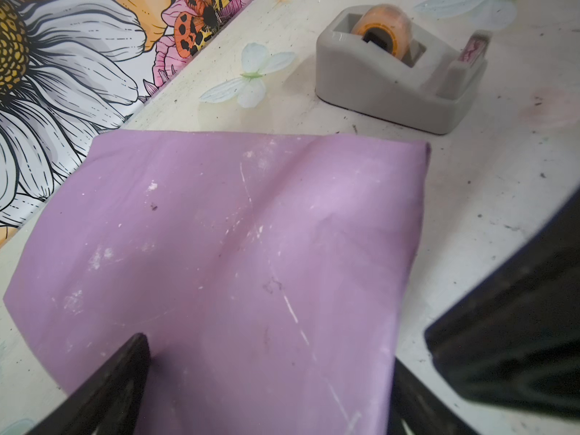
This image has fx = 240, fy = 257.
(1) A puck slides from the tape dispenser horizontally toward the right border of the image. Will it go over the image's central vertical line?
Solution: no
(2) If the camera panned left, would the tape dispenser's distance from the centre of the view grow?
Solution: yes
